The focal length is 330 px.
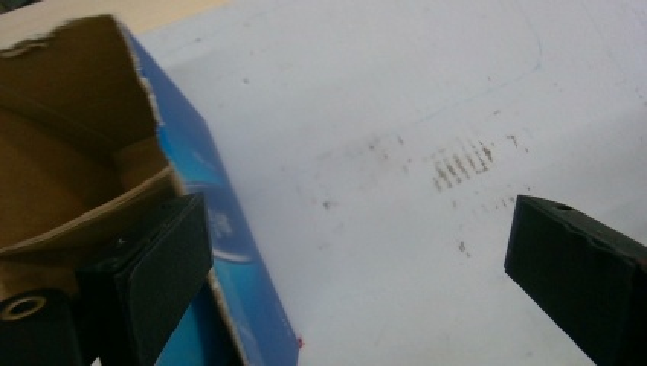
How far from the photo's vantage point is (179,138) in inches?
7.77

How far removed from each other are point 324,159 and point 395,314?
16.8cm

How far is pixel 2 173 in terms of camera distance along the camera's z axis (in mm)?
190

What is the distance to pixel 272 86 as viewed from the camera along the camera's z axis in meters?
0.342

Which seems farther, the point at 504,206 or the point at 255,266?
the point at 504,206

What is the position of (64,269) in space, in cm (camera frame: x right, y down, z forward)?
(-16.3, 5.4, 20.6)

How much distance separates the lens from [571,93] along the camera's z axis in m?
0.363

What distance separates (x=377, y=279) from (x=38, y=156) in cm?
28.9

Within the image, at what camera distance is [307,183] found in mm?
332

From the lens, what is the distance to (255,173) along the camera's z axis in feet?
1.082

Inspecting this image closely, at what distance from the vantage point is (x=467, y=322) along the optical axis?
1.065 feet

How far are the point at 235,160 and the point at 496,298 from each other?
29.5cm

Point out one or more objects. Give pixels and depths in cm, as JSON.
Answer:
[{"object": "white sheet", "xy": [397, 92], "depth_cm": 35.0}]

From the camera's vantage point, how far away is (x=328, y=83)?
34.7cm

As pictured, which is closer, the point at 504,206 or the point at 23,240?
the point at 23,240

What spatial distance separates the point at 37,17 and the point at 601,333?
50.5cm

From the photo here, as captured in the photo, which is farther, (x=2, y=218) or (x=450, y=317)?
(x=450, y=317)

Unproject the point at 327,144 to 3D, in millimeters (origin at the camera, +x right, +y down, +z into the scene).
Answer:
(3, -40, 338)
